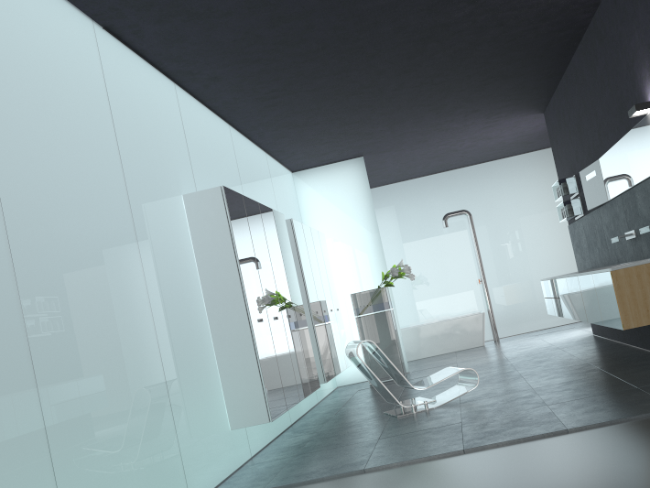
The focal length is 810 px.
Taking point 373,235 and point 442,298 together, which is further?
point 442,298

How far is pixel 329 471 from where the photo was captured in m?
6.30

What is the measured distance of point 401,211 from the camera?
1764 centimetres

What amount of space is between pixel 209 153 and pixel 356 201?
209 inches

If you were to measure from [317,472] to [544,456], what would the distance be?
191cm

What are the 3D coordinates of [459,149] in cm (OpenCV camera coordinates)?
(253, -178, 1529)

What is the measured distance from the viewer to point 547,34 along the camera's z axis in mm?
9120

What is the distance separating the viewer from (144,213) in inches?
257

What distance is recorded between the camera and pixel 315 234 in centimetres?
1248

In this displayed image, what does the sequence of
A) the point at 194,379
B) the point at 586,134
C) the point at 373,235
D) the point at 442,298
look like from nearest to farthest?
the point at 194,379 < the point at 586,134 < the point at 373,235 < the point at 442,298

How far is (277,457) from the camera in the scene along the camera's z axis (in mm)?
7568

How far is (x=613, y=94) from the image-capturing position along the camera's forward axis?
28.3 ft

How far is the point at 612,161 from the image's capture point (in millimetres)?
9117

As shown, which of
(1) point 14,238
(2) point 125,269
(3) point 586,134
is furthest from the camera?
(3) point 586,134

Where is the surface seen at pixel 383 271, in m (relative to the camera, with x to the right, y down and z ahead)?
(0.99, 0.47, 13.78)

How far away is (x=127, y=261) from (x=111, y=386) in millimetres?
1090

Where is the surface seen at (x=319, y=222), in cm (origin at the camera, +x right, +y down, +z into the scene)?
(-10, -37, 1400)

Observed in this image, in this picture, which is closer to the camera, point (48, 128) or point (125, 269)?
point (48, 128)

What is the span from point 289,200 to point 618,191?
5.69 metres

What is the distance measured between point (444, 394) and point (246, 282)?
9.32ft

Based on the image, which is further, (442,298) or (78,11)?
(442,298)

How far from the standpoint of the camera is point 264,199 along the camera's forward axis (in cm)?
1128

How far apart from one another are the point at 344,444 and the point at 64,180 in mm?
3628
